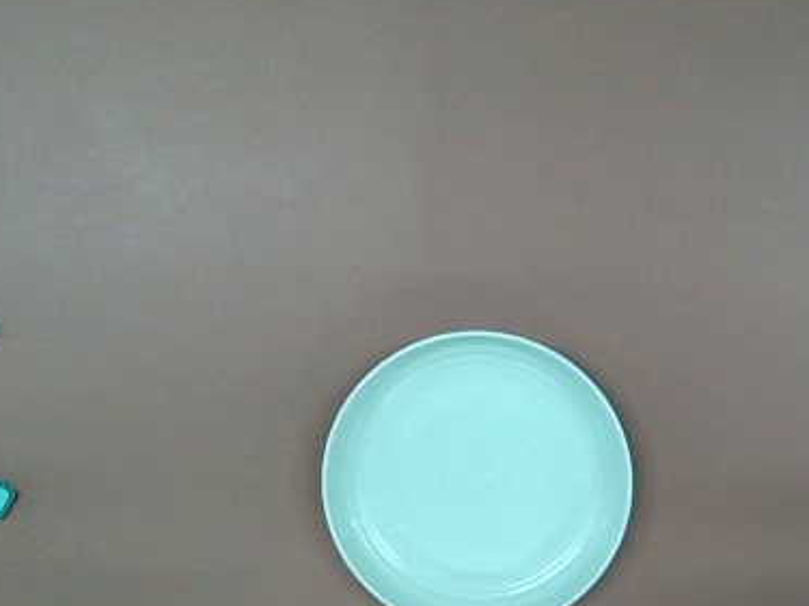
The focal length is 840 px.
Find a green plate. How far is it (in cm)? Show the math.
Position in the image: (480, 484)
Opposite edges: (322, 483), (631, 483)
Apparent span = 631 - 322 = 309 px
Actual span ≈ 19.9 cm
Distance = focal length * actual span / apparent span = 840 * 19.9 / 309 = 54.1 cm
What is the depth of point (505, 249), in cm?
53.8
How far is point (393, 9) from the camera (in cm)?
51.8
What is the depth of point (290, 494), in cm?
56.5
